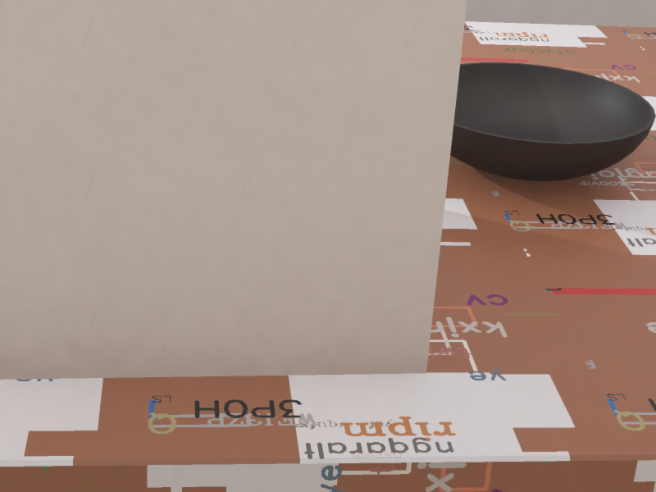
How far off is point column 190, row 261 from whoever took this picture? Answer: 63.9 cm.
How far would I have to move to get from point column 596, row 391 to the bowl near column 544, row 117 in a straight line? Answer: 40.0 cm.
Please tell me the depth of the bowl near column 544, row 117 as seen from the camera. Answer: 103.4 cm.
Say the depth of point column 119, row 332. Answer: 65.1 cm.
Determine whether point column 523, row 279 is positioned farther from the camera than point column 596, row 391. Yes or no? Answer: Yes.
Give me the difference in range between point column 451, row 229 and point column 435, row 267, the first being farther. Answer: 20.0 cm.
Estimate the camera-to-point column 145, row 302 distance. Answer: 64.6 cm.
